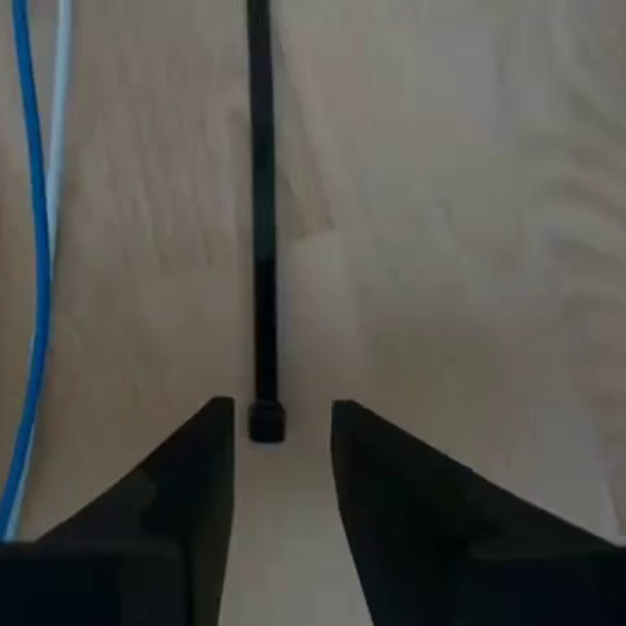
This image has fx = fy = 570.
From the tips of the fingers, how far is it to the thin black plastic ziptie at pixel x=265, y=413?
0.7 centimetres
